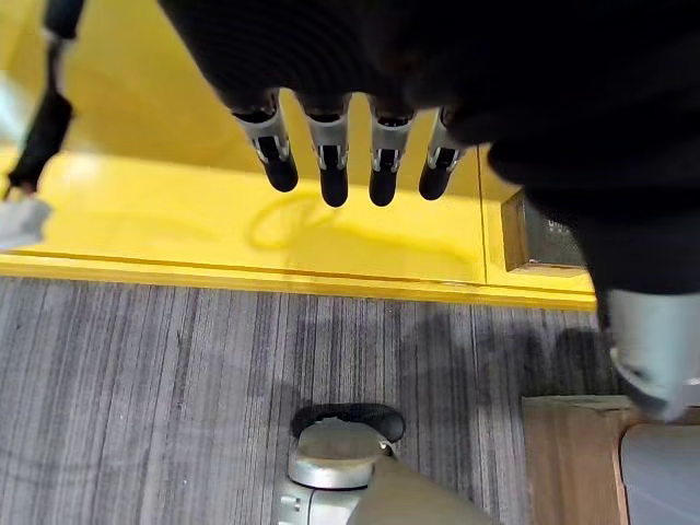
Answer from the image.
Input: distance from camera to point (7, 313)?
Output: 533 mm
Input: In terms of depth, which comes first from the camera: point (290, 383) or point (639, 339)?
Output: Point (639, 339)
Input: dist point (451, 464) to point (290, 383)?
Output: 310 mm
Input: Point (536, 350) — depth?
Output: 657 mm
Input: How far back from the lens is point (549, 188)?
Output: 65 mm
